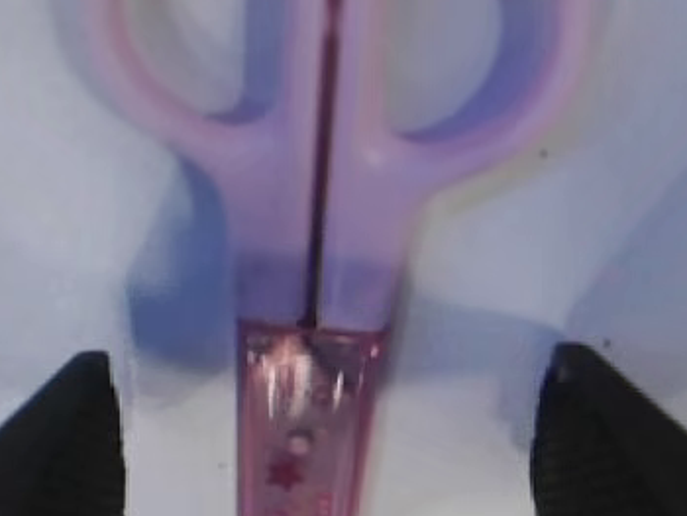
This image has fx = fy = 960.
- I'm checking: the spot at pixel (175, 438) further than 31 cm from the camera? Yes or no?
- no
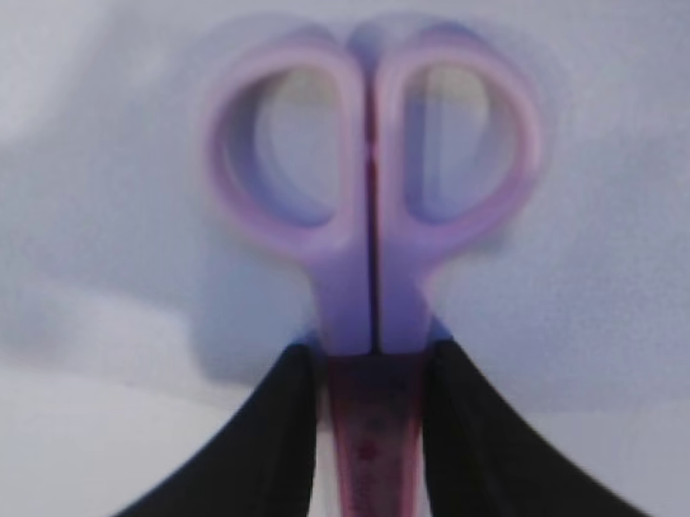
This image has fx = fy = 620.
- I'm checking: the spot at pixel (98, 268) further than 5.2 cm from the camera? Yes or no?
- yes
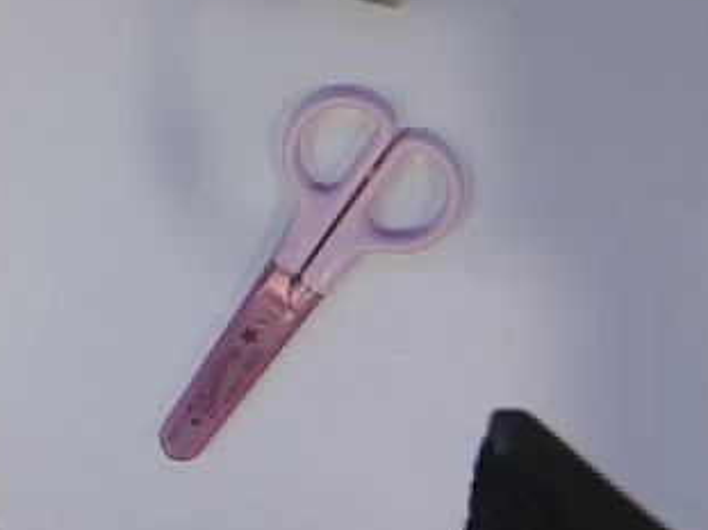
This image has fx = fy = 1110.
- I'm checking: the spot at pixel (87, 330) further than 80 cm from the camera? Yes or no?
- no
